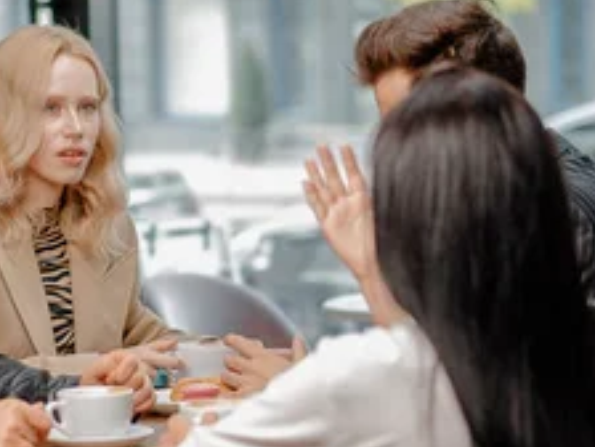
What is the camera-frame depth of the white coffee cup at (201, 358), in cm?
350.4
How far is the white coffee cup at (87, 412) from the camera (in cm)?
286.5
